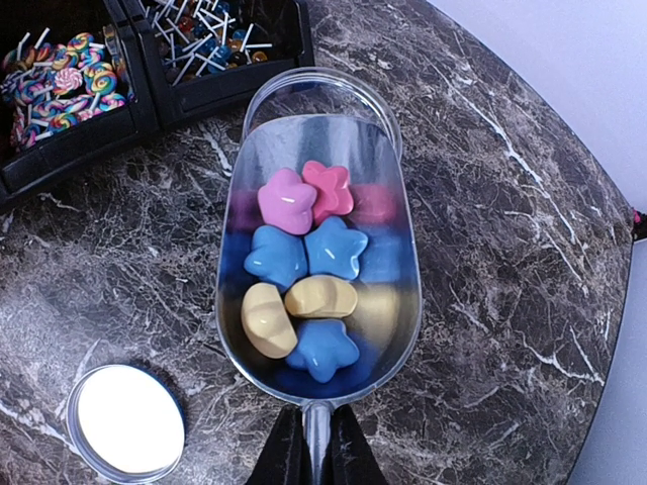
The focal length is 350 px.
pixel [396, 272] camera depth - 10.4 centimeters
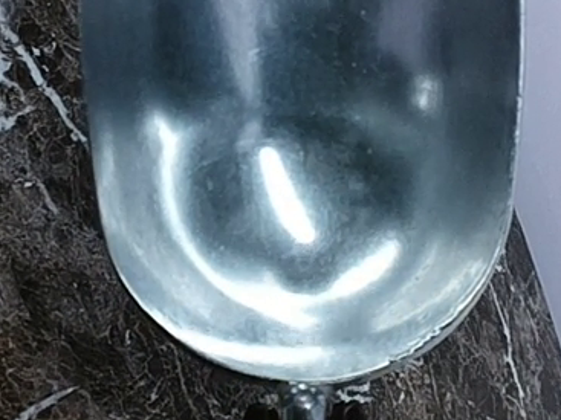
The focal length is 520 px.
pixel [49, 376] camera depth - 20.8 centimeters
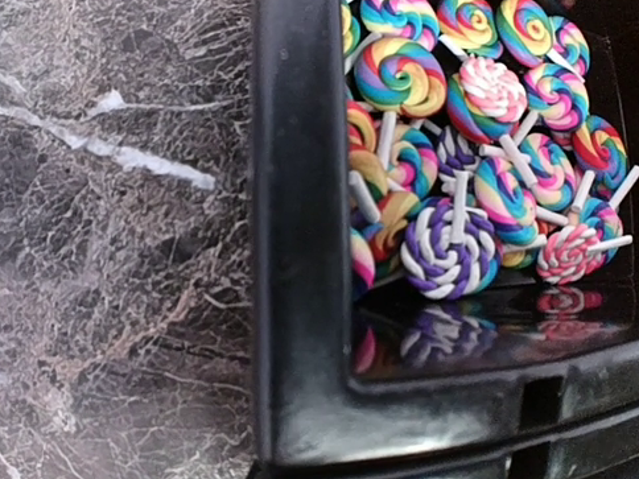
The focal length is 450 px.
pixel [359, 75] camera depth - 11.6 centimeters
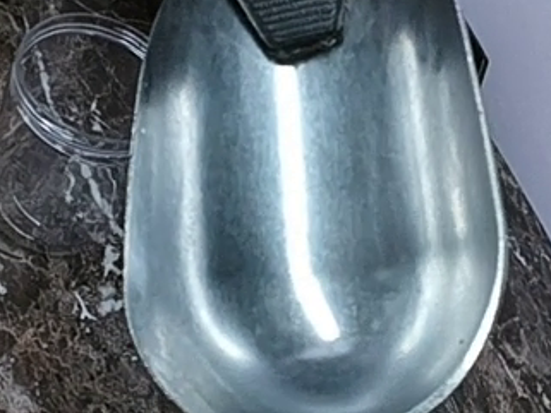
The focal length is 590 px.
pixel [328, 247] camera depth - 10.9 centimeters
